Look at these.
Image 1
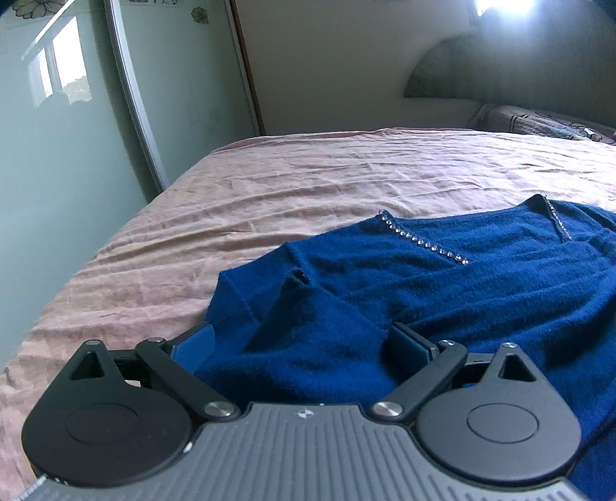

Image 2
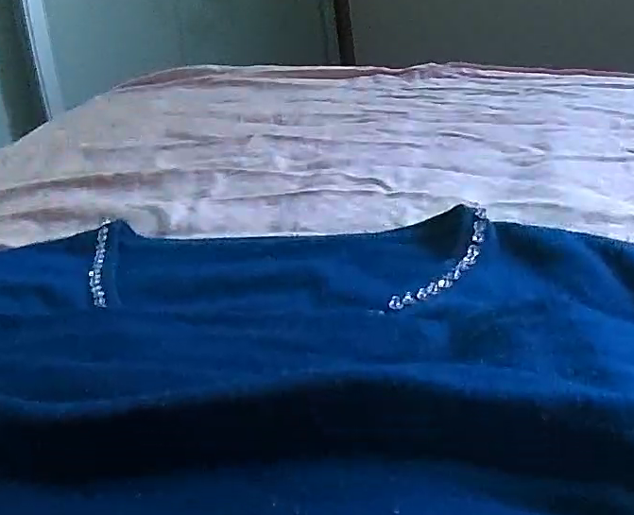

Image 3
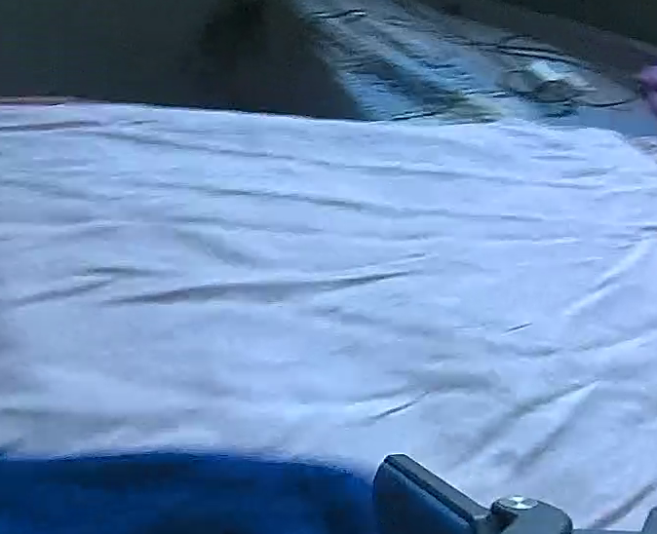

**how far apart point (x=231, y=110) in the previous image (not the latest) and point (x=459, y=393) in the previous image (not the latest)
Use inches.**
Approximately 17.7 inches.

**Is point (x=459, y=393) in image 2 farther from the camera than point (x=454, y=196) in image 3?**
No.

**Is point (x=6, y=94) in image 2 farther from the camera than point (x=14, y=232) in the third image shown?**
Yes.

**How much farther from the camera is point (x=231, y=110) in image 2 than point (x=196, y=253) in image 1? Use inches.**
12.5 inches.

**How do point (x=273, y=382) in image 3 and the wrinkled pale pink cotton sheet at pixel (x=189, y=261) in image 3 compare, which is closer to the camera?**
Point (x=273, y=382) in image 3.

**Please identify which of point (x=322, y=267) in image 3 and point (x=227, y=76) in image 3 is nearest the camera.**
Point (x=322, y=267) in image 3.

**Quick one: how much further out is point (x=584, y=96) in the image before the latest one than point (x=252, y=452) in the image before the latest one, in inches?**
Approximately 12.1 inches.

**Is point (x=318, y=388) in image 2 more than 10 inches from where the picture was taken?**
No.

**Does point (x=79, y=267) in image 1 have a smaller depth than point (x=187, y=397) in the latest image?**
No.

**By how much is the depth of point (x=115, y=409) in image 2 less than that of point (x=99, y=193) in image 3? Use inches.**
9.0 inches.

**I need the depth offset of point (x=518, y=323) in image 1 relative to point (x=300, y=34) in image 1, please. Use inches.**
Approximately -35.3 inches.

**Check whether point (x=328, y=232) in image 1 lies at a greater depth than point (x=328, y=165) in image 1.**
No.

